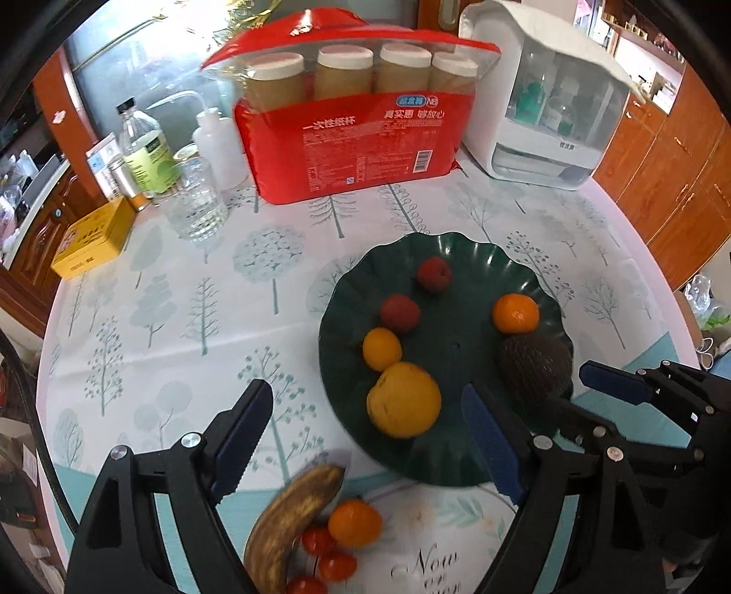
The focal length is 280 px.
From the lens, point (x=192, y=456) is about six centimetres away.
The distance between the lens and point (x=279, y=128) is twenty-three centimetres.
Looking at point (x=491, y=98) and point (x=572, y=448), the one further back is point (x=491, y=98).
